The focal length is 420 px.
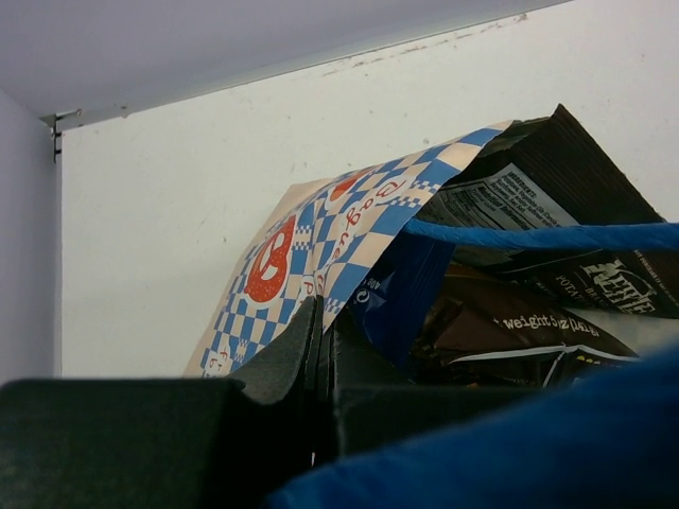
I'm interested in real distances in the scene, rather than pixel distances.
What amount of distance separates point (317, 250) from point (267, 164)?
384 millimetres

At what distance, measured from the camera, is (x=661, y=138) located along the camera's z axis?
0.479 metres

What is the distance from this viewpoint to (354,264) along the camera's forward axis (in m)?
0.125

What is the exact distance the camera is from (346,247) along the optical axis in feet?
0.442

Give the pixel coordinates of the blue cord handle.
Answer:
(530, 237)

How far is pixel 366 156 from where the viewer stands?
1.658 feet

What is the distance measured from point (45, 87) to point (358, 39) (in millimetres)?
421

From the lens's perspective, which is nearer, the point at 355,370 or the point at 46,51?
the point at 355,370

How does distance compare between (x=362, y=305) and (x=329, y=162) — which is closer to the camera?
(x=362, y=305)

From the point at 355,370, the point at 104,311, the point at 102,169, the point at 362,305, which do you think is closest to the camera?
the point at 355,370

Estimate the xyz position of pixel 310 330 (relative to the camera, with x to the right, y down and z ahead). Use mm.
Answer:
(-9, 19, 109)

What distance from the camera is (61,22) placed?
46.6cm

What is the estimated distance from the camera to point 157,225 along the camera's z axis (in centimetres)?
49.9

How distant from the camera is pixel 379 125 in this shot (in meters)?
0.518

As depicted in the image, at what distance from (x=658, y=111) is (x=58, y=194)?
0.754m

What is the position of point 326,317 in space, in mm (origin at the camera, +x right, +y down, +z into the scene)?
(-6, 17, 119)

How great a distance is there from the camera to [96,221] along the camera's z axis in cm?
50.8

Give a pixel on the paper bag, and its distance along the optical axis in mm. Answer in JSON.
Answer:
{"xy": [309, 227], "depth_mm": 178}

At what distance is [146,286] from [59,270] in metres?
0.117
